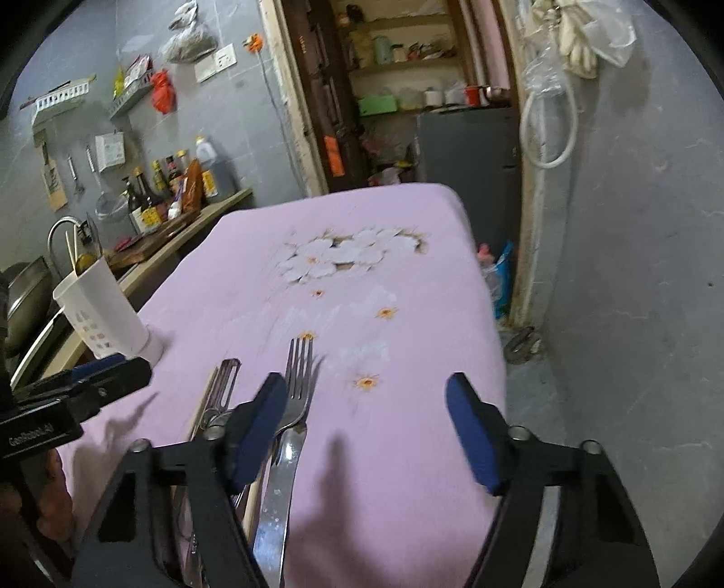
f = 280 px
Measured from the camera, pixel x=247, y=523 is 10.6 centimetres away.
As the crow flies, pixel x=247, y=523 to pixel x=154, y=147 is 129.4 centimetres.
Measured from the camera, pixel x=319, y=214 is 45.4 centimetres away.
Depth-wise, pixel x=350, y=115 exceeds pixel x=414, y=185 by 93.1 centimetres.
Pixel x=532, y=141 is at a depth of 60.0 centimetres.
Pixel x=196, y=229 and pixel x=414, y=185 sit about 57.6 centimetres from each other.
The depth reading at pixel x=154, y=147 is 76.5 centimetres.
